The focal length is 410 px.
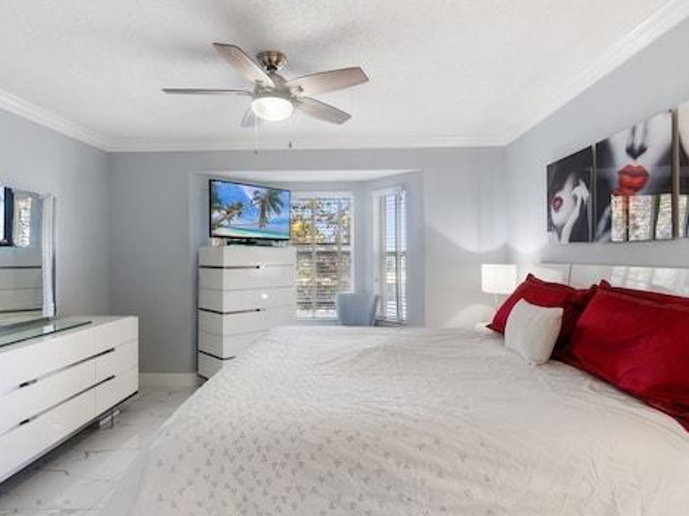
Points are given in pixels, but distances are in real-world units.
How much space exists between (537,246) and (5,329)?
13.1 feet

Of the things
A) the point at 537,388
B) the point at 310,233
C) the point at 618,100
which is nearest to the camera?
the point at 537,388

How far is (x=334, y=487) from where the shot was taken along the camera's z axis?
4.01 ft

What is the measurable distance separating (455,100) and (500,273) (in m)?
1.43

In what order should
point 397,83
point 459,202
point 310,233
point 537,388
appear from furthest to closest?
point 310,233, point 459,202, point 397,83, point 537,388

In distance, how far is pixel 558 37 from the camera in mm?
2255

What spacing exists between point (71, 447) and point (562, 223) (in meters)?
3.79

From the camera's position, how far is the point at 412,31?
7.17 ft

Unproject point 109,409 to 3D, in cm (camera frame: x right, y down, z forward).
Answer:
(-181, 117, 317)

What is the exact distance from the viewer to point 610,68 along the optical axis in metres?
2.40

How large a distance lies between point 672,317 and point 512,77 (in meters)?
1.90

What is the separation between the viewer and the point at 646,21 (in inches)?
80.2

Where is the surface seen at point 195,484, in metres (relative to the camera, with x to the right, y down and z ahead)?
(-0.45, 0.69, 1.24)

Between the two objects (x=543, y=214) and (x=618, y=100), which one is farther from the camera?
(x=543, y=214)

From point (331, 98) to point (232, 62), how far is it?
1196 mm

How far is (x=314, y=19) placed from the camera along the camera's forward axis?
82.1 inches

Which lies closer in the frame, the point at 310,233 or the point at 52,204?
the point at 52,204

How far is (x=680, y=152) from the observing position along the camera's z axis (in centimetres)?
184

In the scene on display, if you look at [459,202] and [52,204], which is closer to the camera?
[52,204]

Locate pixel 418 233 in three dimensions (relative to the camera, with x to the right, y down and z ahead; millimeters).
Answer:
(777, -251, 4313)

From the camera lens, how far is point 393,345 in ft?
7.81

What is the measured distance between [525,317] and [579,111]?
1.53m

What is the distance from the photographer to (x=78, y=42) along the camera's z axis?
230 centimetres
